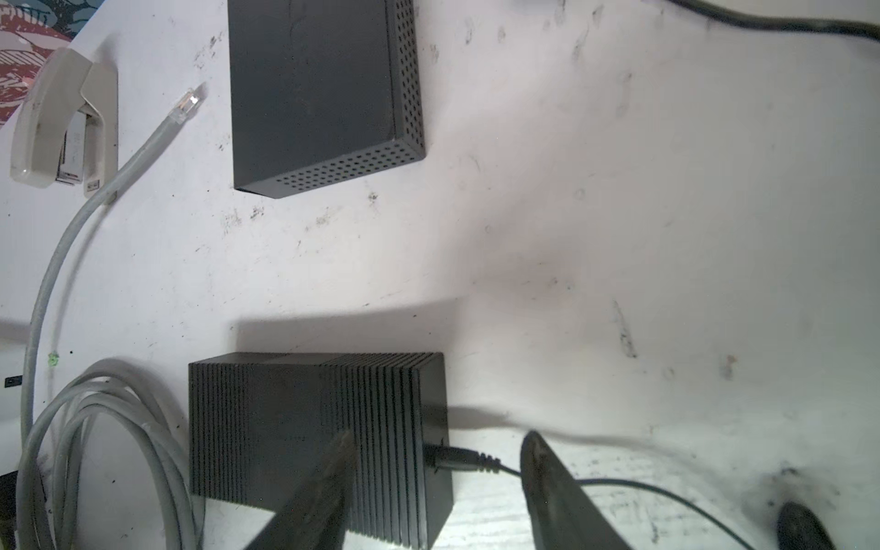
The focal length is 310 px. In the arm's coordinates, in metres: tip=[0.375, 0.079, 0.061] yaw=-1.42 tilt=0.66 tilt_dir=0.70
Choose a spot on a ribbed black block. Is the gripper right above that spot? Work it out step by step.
Ribbed black block: at (270, 404)
Spot straight below the gripper: (476, 398)
Offset right in the image ≈ -0.095 m
Offset up in the image ≈ -0.005 m
Image right, in the arm's axes = (cos(yaw), sin(yaw)) = (cos(-1.42), sin(-1.42)) = (0.150, -0.989)
Image up, in the arm's axes = (-sin(yaw), cos(yaw)) = (0.989, 0.150)
Move = offset right × image right + offset up × image up = -0.095 × (0.150, -0.989) + (-0.005) × (0.989, 0.150) = (-0.019, 0.093) m
Target = tip + move = (0.375, 0.079) + (-0.019, 0.093) = (0.356, 0.172) m
Distance to move = √((-0.019)² + 0.093²) = 0.095 m
Lined up (within 0.02 m)? 0.095 ≥ 0.02, so no
